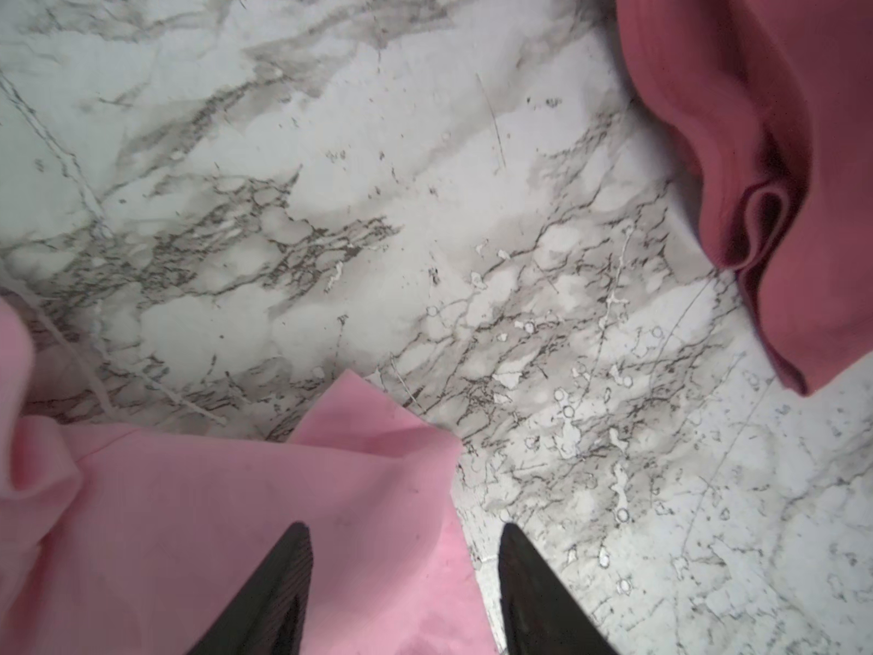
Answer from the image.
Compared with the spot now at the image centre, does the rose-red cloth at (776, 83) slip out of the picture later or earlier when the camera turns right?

Later.

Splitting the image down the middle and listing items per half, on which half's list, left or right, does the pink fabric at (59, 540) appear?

Left.

